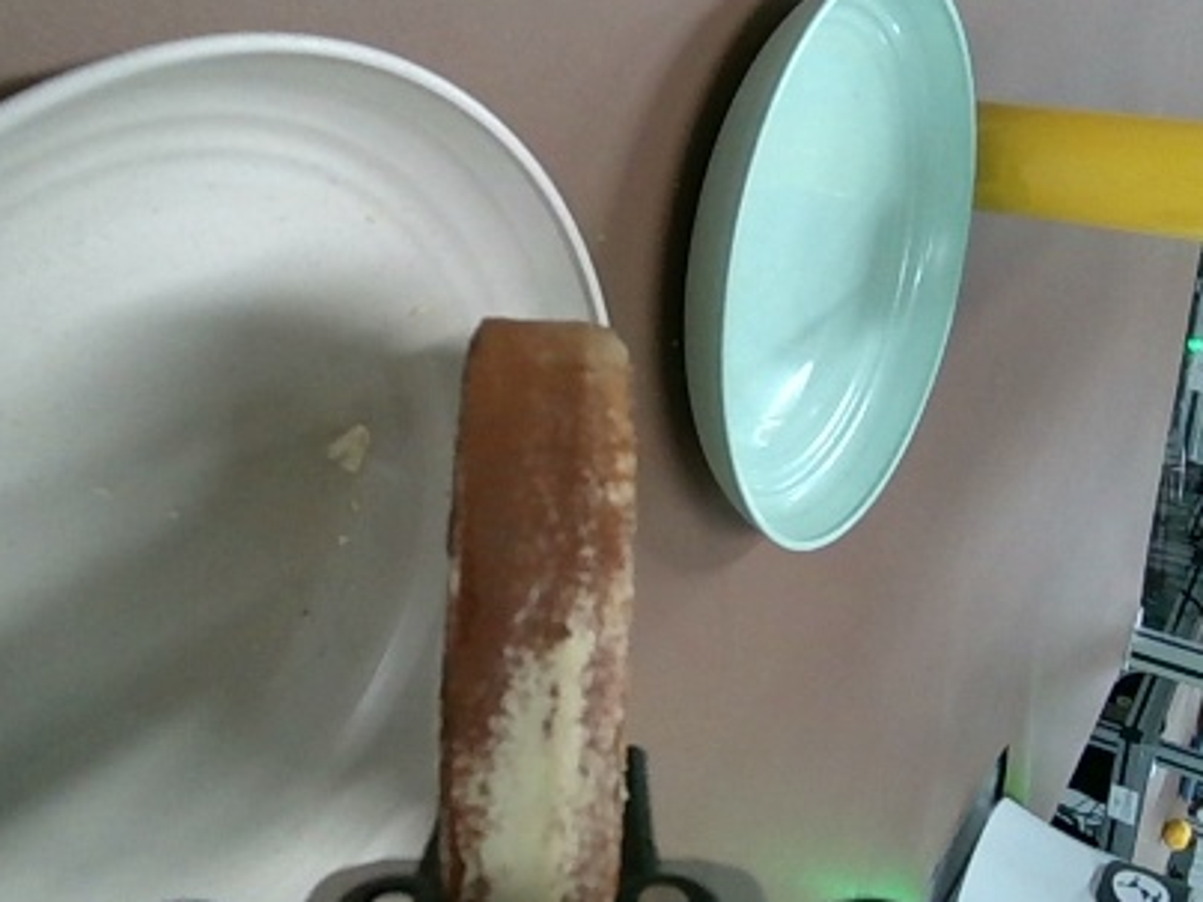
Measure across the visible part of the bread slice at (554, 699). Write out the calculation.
True size ≈ 1.7 cm
Endpoints: (441, 694), (623, 703)
Apparent size = √((623 − 441)² + (703 − 694)²) = 182 px
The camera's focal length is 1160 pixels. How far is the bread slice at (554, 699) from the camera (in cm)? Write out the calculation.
Depth = focal length × true size / apparent size = 1160 × 1.7 / 182 = 10.8 cm
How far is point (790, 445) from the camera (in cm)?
41.7
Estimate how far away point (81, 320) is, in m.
0.177
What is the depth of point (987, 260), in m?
0.596
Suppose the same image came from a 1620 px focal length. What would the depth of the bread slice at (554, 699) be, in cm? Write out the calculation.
Depth = focal length × true size / apparent size = 1620 × 1.7 / 182 = 15.1 cm
